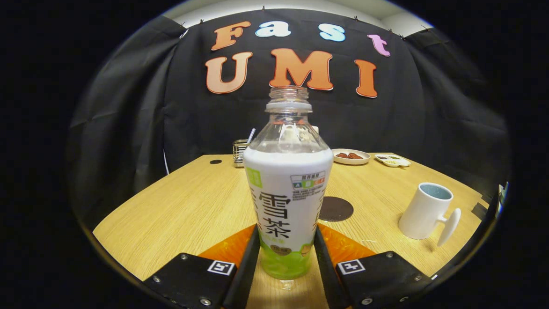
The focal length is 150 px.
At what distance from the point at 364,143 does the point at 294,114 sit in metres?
0.863

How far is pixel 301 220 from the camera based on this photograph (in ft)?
0.299

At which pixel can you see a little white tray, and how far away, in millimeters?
(392, 160), 524 millimeters

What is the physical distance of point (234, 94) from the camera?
749 millimetres

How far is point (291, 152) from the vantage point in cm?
8.0

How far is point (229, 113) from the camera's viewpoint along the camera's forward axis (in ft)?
2.561

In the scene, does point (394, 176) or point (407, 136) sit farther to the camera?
point (407, 136)

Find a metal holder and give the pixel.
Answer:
(240, 151)

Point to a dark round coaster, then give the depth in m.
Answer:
(336, 209), 0.272 m

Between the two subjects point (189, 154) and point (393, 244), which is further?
point (189, 154)

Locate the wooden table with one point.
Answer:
(180, 212)

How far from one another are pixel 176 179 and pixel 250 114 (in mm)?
514

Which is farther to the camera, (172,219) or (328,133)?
(328,133)

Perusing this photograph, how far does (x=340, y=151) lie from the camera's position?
25.57 inches

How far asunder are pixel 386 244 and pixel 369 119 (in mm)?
813

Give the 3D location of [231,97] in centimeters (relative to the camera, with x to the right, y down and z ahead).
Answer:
(-23.7, -35.5, 75.4)

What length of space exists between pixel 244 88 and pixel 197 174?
55.1 cm

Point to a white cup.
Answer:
(424,212)

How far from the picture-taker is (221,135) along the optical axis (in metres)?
0.817

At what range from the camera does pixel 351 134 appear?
2.528 ft

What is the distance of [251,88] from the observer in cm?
73.3

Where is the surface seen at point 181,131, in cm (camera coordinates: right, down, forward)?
(-56.1, -16.6, 79.6)
